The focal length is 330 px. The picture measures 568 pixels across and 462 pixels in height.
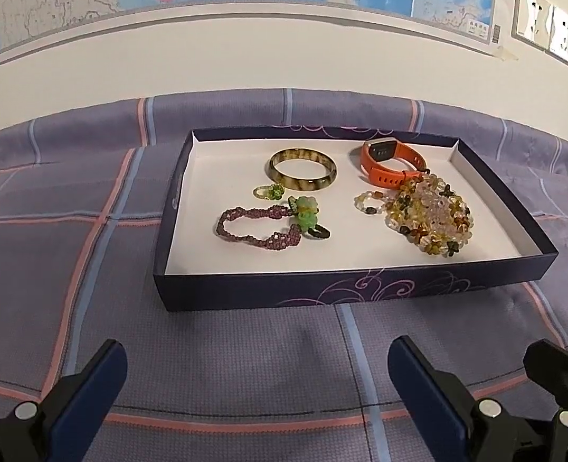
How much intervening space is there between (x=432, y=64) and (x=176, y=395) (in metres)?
0.448

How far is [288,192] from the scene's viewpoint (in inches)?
10.64

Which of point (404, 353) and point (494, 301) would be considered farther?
point (494, 301)

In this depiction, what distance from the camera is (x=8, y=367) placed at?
0.128 meters

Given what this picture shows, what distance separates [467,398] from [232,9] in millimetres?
383

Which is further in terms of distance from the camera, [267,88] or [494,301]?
[267,88]

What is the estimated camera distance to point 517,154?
0.421 meters

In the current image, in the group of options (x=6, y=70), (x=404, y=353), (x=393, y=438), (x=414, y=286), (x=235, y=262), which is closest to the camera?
(x=404, y=353)

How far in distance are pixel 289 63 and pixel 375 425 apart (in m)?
0.363

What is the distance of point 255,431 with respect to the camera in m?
0.130

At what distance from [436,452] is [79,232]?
258 mm

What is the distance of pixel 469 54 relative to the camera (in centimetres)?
34.6

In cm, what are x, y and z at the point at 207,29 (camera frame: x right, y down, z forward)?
(-8.0, -22.9, 30.9)

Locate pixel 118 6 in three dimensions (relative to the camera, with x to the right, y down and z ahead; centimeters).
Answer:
(-17.9, -26.0, 26.7)

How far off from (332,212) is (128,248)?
15.7 cm

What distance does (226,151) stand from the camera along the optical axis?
30.6cm

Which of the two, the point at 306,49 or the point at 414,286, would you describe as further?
the point at 306,49

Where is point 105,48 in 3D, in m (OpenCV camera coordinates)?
(-0.204, -0.221, 0.298)

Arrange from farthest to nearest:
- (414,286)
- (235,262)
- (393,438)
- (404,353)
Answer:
1. (235,262)
2. (414,286)
3. (393,438)
4. (404,353)

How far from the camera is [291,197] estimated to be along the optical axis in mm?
249

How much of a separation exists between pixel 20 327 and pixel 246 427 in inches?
6.15

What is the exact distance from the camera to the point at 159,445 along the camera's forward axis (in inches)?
4.64

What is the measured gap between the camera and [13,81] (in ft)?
0.941
